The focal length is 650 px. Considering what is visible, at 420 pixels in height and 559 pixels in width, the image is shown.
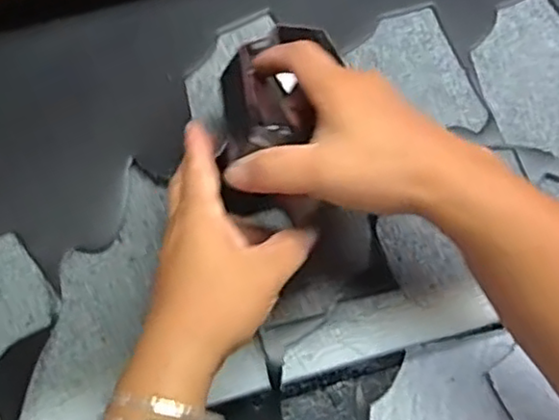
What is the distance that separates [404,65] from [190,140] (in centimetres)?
19.2

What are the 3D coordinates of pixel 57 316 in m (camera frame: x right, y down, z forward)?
(-0.144, 0.069, 0.409)

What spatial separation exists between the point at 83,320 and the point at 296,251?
149 mm

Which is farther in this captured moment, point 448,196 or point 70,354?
point 70,354

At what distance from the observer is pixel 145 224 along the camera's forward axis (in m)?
0.44

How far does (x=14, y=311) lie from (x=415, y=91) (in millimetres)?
326

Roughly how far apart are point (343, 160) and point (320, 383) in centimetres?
17.3

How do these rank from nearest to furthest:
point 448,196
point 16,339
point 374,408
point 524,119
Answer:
point 448,196, point 16,339, point 374,408, point 524,119

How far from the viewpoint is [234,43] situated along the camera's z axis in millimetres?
500

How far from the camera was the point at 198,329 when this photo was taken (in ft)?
1.10

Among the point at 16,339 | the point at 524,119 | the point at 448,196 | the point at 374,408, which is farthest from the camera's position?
the point at 524,119

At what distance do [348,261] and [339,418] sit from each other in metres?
0.11

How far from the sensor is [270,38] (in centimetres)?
46.1

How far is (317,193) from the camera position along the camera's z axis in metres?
0.36

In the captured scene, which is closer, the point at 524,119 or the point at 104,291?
the point at 104,291

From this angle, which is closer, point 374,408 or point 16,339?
point 16,339

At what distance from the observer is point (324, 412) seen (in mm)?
444

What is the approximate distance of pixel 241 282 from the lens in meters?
0.35

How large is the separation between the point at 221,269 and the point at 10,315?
15.8 centimetres

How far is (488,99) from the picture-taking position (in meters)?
0.51

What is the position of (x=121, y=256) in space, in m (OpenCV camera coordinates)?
(-0.106, 0.031, 0.430)

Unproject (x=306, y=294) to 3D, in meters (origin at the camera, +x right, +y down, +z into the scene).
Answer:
(0.017, 0.056, 0.438)

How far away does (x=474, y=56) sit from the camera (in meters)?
0.52
